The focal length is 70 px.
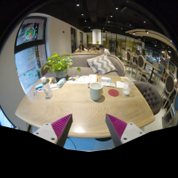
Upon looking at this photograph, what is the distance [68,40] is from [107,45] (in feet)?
12.878

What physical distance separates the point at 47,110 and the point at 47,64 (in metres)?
1.417

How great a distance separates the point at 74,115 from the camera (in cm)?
36.7

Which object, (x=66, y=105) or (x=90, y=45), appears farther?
(x=90, y=45)

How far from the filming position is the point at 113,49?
16.992ft

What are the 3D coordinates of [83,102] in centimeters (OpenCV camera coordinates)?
(-4.0, 8.8, 45.4)

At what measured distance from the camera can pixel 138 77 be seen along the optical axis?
241.4 centimetres

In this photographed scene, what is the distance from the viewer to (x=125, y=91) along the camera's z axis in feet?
1.599

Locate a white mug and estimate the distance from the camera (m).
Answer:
[95, 91], 0.417 m

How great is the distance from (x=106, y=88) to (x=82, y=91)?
20.7cm

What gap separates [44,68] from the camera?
554 millimetres

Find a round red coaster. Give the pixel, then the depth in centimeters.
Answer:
(113, 93), 52.2 centimeters

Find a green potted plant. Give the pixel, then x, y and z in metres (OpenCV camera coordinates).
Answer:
[57, 64], at (-0.300, -0.237, 0.585)

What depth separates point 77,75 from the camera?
126.8 centimetres

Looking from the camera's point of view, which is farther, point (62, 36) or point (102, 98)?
point (62, 36)

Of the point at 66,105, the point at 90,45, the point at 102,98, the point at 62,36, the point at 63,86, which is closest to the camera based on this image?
the point at 66,105

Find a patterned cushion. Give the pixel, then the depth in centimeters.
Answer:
[101, 64], 130.3 centimeters

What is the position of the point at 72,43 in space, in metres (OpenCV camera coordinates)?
(-0.983, -2.724, 3.428)

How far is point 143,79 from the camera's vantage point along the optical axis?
7.438ft

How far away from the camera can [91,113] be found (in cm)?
38.2

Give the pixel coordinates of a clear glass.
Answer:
[126,88]

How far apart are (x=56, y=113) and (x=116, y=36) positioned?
22.292 ft

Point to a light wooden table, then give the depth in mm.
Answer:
(75, 107), 414 mm
